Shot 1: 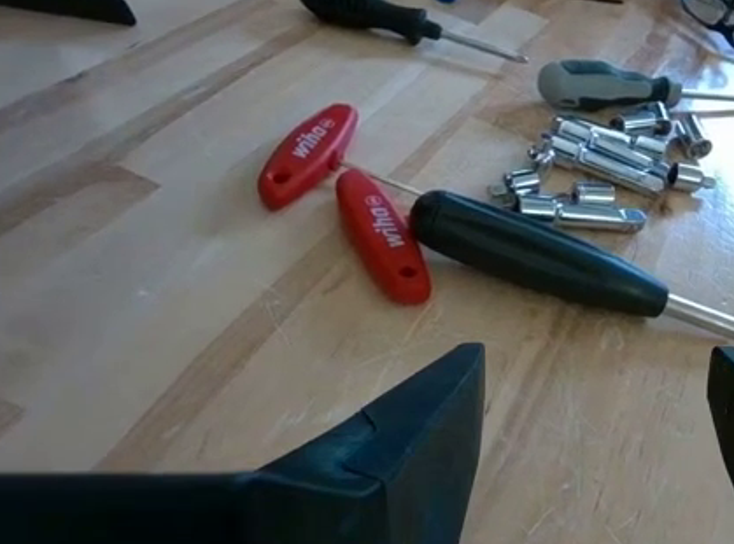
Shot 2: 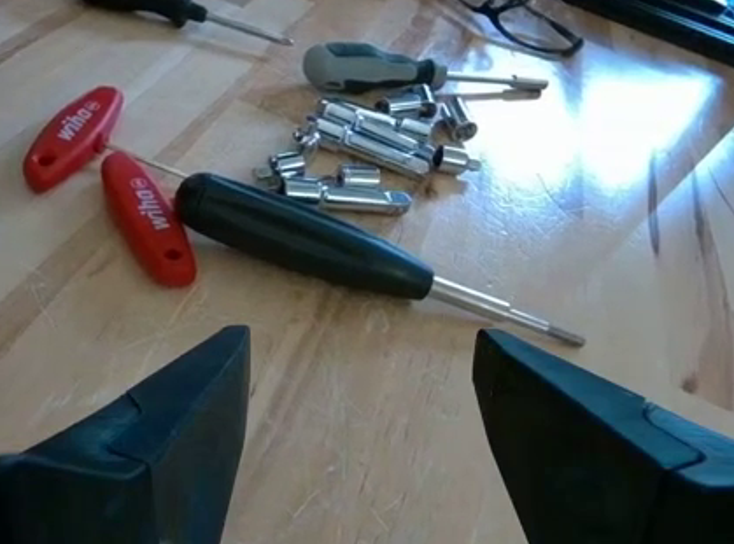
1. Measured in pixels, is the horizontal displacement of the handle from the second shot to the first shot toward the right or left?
Right.
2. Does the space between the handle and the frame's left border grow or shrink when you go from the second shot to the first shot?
Grow.
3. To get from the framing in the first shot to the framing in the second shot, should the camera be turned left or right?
Right.
